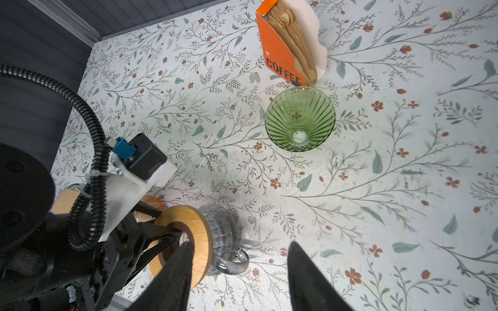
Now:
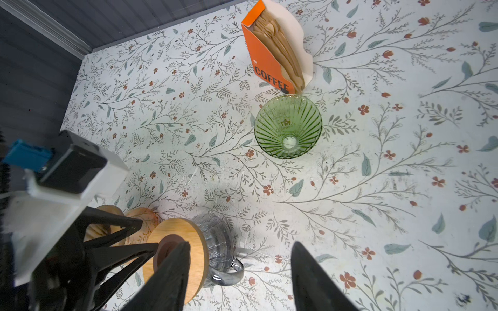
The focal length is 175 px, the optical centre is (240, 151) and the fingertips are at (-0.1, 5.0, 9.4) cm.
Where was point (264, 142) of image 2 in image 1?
[274, 135]
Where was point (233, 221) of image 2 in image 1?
[238, 213]
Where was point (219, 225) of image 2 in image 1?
[225, 216]
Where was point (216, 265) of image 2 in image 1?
[221, 254]
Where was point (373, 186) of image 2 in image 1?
[384, 184]
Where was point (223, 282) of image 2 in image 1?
[228, 270]
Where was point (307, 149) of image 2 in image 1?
[318, 143]
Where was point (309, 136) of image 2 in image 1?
[320, 131]
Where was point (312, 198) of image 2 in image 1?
[320, 193]
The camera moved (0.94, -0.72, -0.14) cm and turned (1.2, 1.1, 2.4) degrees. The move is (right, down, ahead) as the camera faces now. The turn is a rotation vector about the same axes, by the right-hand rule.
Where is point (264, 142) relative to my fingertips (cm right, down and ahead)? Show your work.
Same point in image 1: (274, 135)
Lens distortion: small
With the camera's turn undone = (274, 135) rotated by (-1.2, -1.1, -2.4) degrees = (270, 137)
Parallax in x = 270 − 264 = 6 px, too small to triangulate
Depth by eye ≈ 27.2 cm
Right of the camera = (x − centre x) × depth / focal length = (264 − 240) × 27.2 / 175 = 3.7 cm
Down from the camera = (y − centre y) × depth / focal length = (142 − 151) × 27.2 / 175 = -1.4 cm
From the fingertips = (right, down, depth) − fingertips = (3.7, -1.4, 27.2) − (-0.1, 5.0, 9.4) = (3.8, -6.4, 17.8) cm
Between the fingers? no
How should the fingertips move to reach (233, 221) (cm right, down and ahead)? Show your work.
Same point in image 1: (238, 213)
Lens distortion: small
With the camera's turn undone = (238, 213) rotated by (-1.2, -1.1, -2.4) degrees = (237, 217)
Parallax in x = 237 − 233 = 4 px, too small to triangulate
Depth by eye ≈ 32.6 cm
Right of the camera ≈ -1.4 cm
Down from the camera ≈ 12.3 cm
From the fingertips = (right, down, depth) − fingertips = (-1.4, 12.3, 32.6) − (-0.1, 5.0, 9.4) = (-1.3, 7.3, 23.2) cm
Between the fingers? no
